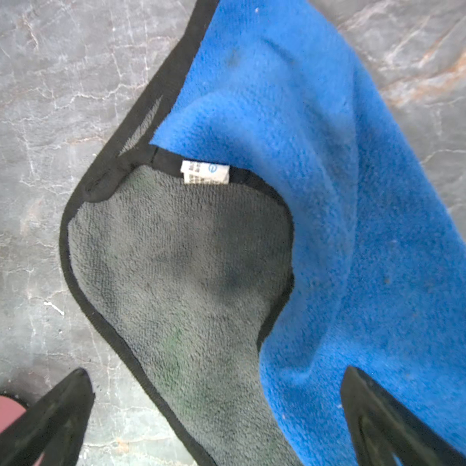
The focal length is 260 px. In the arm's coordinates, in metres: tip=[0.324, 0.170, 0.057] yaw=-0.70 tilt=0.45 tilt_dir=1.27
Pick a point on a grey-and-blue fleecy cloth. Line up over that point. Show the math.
Grey-and-blue fleecy cloth: at (281, 110)
Where the gripper would land: (235, 325)
Error right in the picture ≈ 0.020 m
Error up in the picture ≈ 0.093 m
Picture right, in the arm's axes = (cos(yaw), sin(yaw)) = (cos(-0.70), sin(-0.70)) = (0.765, -0.644)
Picture up, in the arm's axes = (-sin(yaw), cos(yaw)) = (0.644, 0.765)
Move = error right × picture right + error up × picture up = 0.020 × (0.765, -0.644) + 0.093 × (0.644, 0.765) = (0.075, 0.058) m
Goal = tip + move = (0.324, 0.170) + (0.075, 0.058) = (0.399, 0.228) m
Distance to move = √(0.075² + 0.058²) = 0.095 m
Already lined up (within 0.02 m)? 0.095 ≥ 0.02, so no
